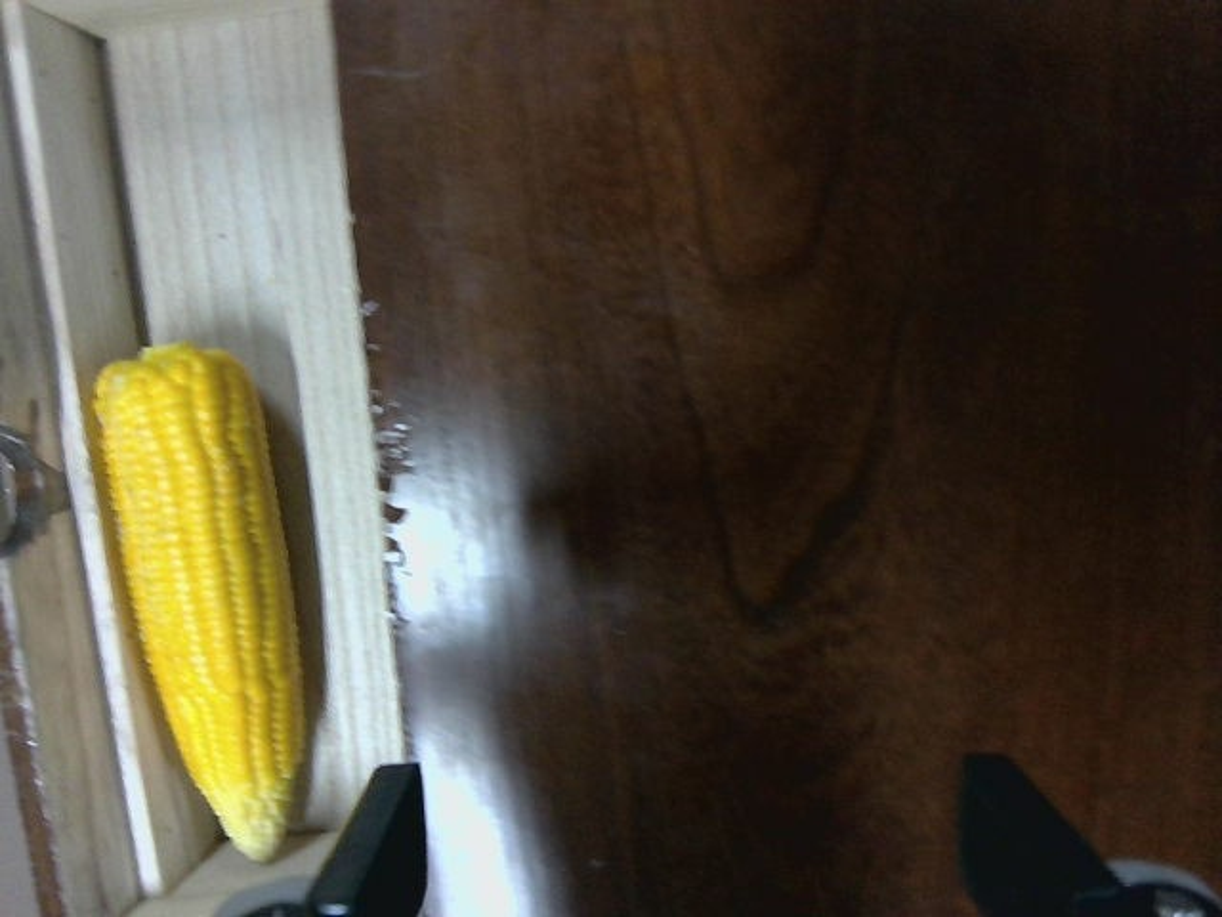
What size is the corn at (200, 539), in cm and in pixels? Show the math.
True span ≈ 15.7 cm
Edges: (166, 347), (258, 858)
Span in the image = √((258 - 166)² + (858 - 347)²) = 519 px
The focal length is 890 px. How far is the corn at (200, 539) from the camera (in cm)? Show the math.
Depth = focal length · true span / span in the image = 890 · 15.7 / 519 = 26.9 cm
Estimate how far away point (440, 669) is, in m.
0.205
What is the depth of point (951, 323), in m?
0.189
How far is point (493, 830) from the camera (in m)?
0.211
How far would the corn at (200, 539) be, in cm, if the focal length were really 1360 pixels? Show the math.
Depth = focal length · true span / span in the image = 1360 · 15.7 / 519 = 41.1 cm
